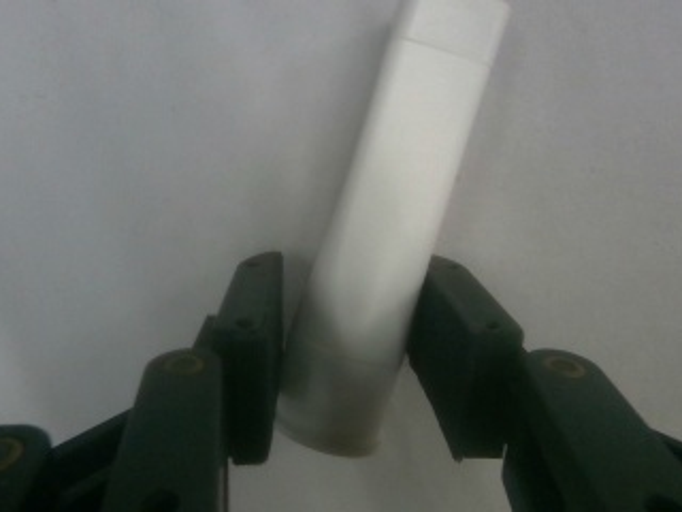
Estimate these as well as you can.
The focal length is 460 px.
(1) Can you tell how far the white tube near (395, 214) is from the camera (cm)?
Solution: 9.1
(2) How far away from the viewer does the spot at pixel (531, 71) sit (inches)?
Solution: 4.4
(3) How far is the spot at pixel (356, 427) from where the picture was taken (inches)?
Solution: 3.2
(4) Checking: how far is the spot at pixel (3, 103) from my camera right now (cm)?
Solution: 10.4
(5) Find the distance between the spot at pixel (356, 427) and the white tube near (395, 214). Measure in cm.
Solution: 4.0
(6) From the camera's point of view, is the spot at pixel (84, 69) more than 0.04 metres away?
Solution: yes
